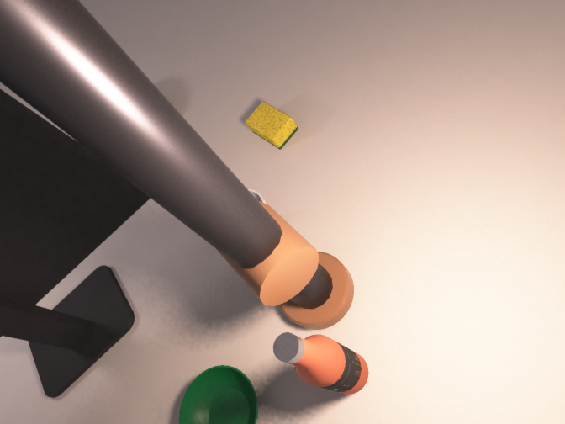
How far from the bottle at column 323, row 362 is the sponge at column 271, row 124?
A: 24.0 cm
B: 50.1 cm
B: 50.1 cm
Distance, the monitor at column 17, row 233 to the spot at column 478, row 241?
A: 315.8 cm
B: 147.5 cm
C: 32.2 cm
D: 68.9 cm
D: 68.9 cm
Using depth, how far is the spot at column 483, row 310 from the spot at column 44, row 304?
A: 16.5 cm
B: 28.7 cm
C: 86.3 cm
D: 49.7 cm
C: 86.3 cm
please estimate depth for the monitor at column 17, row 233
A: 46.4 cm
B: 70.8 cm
B: 70.8 cm
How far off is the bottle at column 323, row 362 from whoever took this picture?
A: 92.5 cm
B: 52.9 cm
B: 52.9 cm
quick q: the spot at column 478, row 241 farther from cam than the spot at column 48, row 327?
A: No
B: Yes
A: No
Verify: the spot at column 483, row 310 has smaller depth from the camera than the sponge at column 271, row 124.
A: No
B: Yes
B: Yes
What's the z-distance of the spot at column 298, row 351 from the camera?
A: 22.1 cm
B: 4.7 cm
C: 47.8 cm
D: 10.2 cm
C: 47.8 cm
